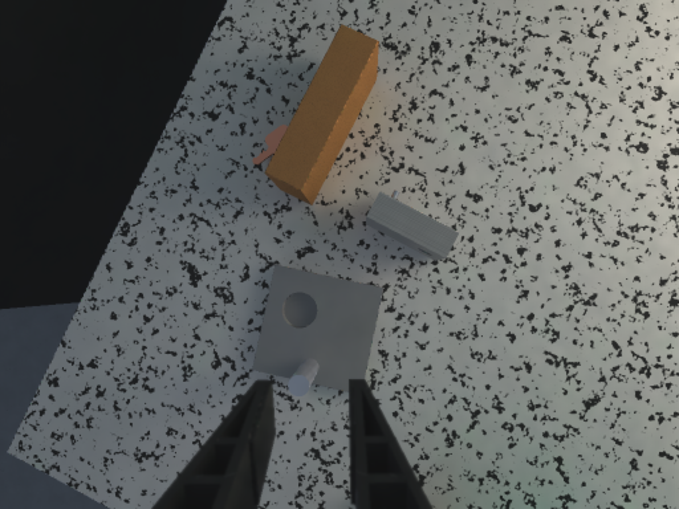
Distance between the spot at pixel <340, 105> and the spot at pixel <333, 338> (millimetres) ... 199
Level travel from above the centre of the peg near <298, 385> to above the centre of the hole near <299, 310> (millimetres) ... 52
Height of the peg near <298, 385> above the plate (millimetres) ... 64
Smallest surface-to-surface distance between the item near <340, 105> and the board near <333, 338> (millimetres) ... 62
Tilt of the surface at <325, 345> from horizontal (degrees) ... 0
